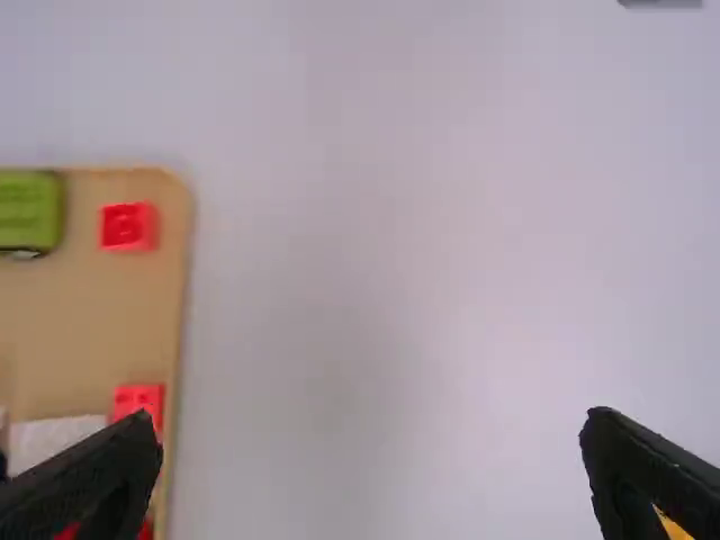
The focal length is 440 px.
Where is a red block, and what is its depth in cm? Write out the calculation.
Pixel: (128, 225)
Edges: (128, 204), (128, 250)
Span in the image = 250 − 204 = 46 px
Real span ≈ 3.3 cm
Distance = focal length × real span / span in the image = 440 × 3.3 / 46 = 31.6 cm
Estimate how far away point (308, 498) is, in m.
0.297
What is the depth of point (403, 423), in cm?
30.4
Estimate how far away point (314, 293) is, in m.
0.321
